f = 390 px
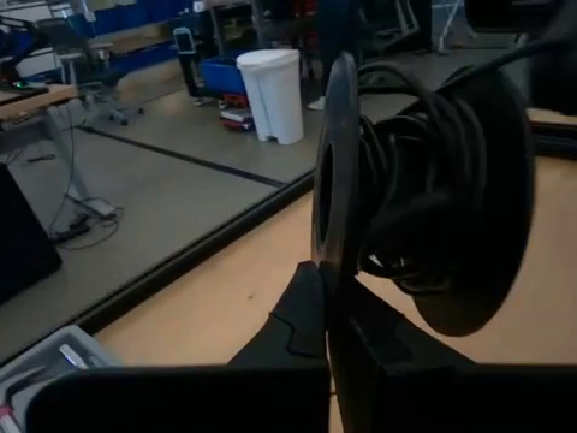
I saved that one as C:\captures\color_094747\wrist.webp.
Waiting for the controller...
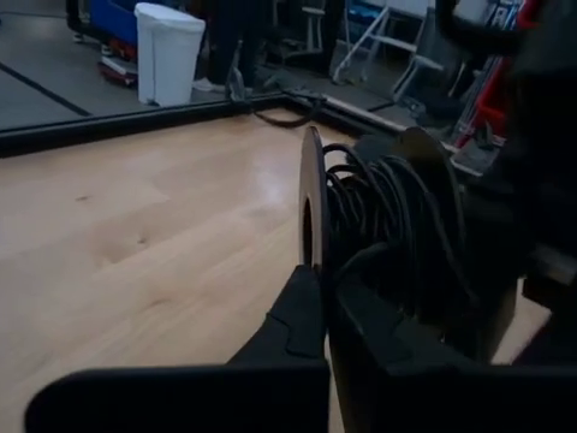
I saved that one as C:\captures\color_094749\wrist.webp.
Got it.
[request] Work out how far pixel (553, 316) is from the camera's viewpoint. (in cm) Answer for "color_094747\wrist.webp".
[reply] around 30 cm
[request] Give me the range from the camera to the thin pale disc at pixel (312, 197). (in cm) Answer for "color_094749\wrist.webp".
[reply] around 11 cm
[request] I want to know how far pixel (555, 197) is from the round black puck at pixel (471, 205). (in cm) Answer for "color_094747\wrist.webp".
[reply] around 42 cm
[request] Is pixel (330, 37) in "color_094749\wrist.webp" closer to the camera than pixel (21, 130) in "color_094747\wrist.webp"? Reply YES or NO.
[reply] NO
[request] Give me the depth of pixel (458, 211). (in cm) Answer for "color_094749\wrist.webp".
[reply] around 11 cm
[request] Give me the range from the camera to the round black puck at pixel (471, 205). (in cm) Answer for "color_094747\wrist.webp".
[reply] around 9 cm
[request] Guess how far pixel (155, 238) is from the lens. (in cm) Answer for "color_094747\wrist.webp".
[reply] around 206 cm
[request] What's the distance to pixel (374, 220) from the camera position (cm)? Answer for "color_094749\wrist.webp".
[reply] around 12 cm
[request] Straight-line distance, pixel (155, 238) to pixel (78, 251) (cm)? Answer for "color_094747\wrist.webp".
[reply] around 42 cm
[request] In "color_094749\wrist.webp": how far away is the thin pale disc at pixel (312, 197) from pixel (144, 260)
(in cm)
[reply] around 19 cm
